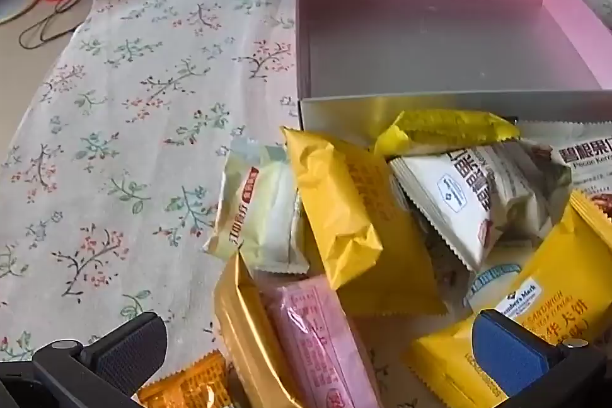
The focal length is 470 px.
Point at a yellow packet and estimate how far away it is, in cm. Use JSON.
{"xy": [377, 263], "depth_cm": 20.4}
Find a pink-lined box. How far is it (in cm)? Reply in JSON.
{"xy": [503, 38], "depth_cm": 37.3}
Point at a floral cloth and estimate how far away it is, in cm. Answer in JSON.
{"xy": [90, 232], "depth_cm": 27.7}
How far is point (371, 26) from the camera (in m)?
0.387
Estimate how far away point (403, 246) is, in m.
0.217
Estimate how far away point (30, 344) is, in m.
0.229
